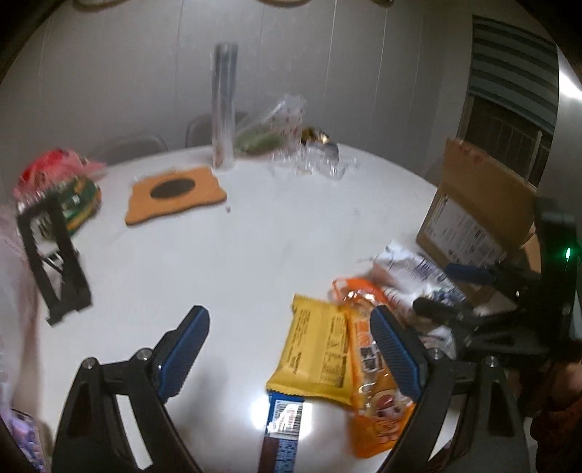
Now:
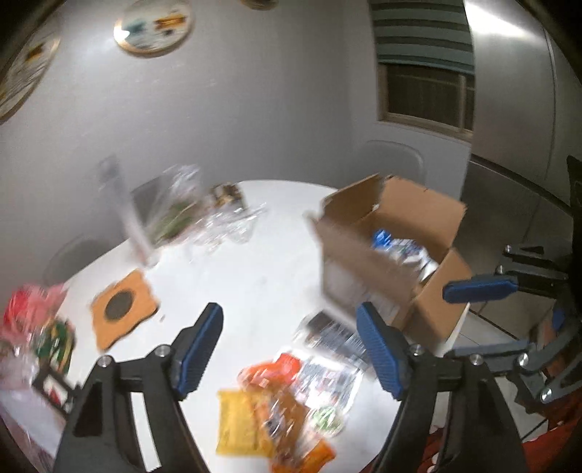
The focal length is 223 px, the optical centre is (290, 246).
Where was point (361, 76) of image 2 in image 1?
[449, 100]
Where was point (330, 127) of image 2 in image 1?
[408, 136]
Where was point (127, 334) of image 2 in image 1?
[174, 214]
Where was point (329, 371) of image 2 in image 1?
hidden
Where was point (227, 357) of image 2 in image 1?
[309, 265]
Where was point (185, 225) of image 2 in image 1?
[272, 148]
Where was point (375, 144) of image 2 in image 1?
hidden
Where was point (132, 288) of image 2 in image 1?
[195, 178]
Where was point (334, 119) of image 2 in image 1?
[414, 129]
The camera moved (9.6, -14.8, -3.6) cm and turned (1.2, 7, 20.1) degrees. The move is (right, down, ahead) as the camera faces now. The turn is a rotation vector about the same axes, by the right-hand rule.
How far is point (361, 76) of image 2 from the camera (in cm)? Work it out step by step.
Match in image 1: (449, 100)
Lens distortion: too large to triangulate
Depth by eye: about 141.8 cm
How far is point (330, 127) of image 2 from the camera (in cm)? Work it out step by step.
Match in image 1: (408, 136)
Lens distortion: too large to triangulate
Depth by eye: about 161.9 cm
